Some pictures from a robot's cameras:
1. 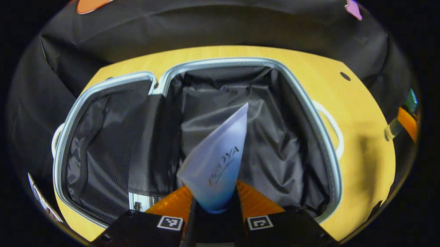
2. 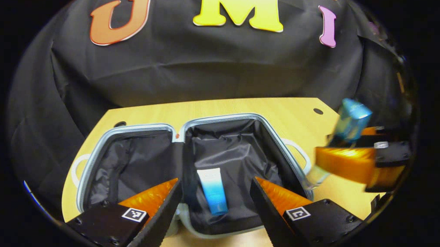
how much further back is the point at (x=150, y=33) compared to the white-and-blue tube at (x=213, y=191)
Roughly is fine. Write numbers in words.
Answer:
ten centimetres
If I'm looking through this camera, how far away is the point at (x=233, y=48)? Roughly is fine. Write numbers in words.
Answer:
forty-one centimetres
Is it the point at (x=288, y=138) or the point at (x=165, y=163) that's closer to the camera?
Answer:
the point at (x=165, y=163)
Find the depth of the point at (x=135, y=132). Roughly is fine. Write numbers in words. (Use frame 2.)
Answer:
thirty centimetres
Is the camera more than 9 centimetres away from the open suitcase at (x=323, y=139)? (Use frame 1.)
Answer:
yep
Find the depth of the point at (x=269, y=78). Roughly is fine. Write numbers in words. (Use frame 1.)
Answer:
twenty-four centimetres
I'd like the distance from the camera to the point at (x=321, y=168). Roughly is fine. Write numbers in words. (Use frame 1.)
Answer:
thirteen centimetres
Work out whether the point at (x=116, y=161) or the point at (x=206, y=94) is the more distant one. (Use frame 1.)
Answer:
the point at (x=206, y=94)
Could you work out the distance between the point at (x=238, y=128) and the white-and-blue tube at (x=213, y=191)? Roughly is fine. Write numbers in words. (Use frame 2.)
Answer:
twenty centimetres
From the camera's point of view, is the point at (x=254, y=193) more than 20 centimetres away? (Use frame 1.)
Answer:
nope
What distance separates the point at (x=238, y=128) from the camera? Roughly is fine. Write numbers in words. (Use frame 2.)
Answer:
thirty-seven centimetres
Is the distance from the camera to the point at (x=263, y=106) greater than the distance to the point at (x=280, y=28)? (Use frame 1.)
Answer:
nope
